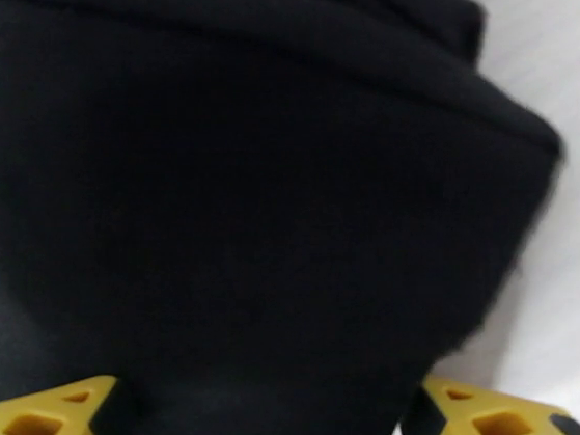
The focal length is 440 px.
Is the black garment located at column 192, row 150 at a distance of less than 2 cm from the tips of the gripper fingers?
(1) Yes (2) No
2
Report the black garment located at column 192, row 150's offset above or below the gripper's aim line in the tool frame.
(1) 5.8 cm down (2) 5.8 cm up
2
